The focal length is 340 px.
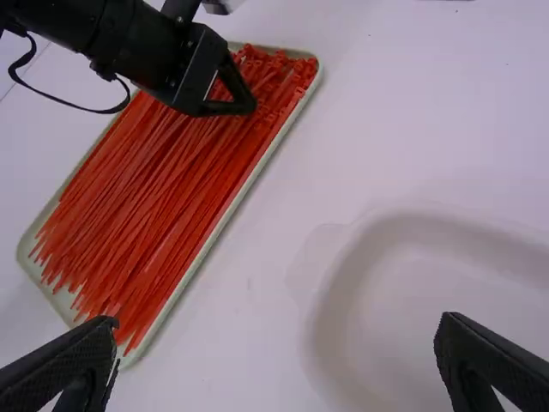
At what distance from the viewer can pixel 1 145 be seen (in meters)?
0.583

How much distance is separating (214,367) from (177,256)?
0.352 feet

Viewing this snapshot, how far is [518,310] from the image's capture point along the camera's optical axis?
0.207 metres

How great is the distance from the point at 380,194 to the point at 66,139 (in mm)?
474

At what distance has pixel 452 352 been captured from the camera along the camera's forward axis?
87 mm

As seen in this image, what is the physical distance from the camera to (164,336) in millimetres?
300

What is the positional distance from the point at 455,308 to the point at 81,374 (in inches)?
8.63

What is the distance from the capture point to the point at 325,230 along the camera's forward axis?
0.781 feet

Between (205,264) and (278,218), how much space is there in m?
0.081

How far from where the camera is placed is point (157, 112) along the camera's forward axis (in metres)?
0.419

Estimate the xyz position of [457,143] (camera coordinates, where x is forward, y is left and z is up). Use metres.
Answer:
(0.273, -0.149, 0.054)

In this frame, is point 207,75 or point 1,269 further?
point 1,269

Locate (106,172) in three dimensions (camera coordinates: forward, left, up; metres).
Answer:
(0.417, 0.210, 0.046)

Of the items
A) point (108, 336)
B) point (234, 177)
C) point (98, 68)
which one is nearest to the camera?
point (108, 336)

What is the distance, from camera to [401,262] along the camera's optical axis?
246 millimetres

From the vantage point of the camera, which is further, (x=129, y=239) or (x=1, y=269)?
(x=1, y=269)

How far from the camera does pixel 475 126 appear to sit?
0.273 m

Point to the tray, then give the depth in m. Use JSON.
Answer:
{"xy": [176, 294], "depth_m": 0.300}

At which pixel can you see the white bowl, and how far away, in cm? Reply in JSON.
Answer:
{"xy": [429, 283], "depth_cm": 23.3}
